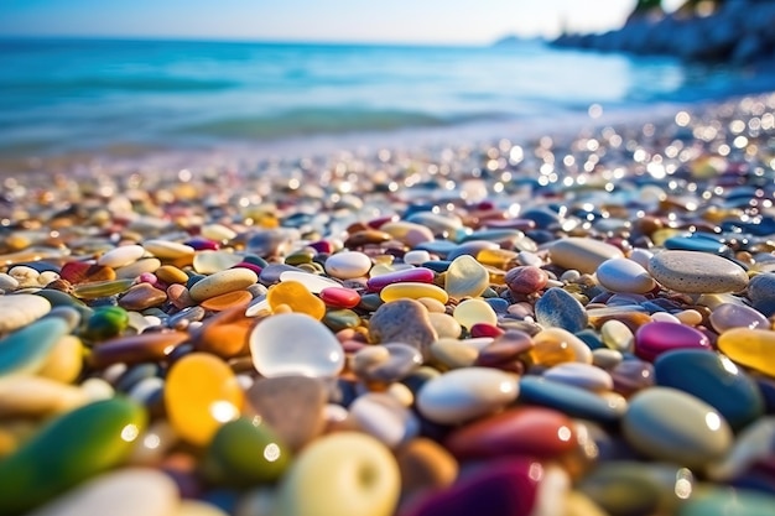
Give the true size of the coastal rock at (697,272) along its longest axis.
1.4 in.

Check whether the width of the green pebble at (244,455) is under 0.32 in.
No.

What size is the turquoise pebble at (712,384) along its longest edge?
1.2 in.

